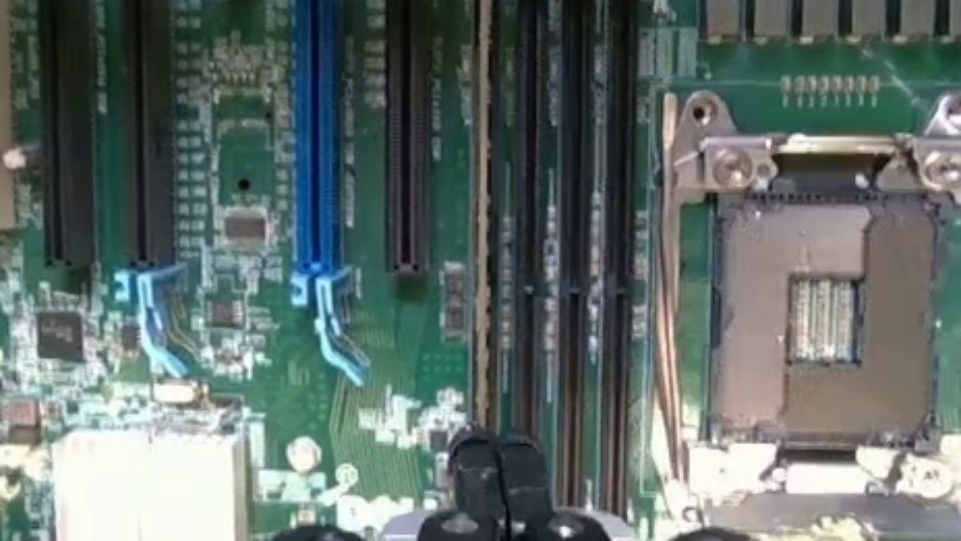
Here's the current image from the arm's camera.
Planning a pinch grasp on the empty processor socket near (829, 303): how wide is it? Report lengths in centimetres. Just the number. 4.9
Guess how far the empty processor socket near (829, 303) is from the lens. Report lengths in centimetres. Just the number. 18.6
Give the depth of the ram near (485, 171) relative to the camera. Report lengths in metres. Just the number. 0.188
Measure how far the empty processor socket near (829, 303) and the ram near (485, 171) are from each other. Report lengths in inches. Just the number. 3.3
